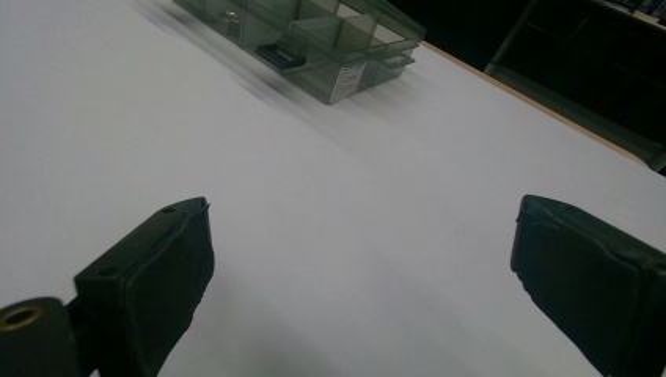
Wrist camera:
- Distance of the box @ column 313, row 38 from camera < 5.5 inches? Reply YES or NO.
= NO
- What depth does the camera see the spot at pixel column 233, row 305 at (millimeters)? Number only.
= 131
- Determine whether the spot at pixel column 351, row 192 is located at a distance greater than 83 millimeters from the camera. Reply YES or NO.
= YES
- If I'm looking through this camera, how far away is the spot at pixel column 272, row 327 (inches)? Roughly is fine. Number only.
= 5
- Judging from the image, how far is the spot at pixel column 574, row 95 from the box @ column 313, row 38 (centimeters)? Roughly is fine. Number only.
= 163
